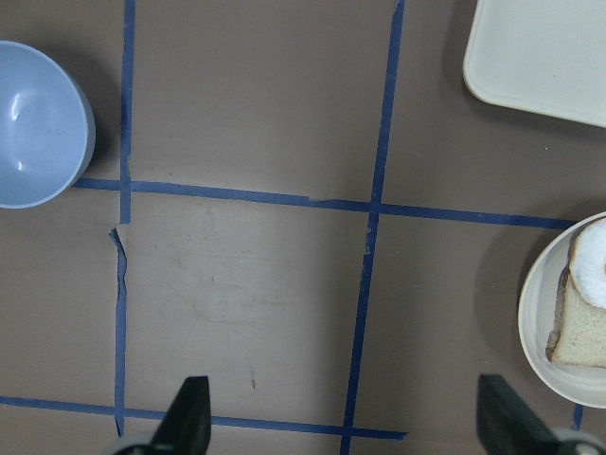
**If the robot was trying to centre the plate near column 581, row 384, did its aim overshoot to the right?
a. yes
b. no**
b. no

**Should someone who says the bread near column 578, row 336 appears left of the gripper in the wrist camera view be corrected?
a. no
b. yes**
b. yes

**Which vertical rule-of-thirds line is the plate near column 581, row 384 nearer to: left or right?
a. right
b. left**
a. right

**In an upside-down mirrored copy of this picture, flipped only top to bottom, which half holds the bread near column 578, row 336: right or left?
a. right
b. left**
a. right

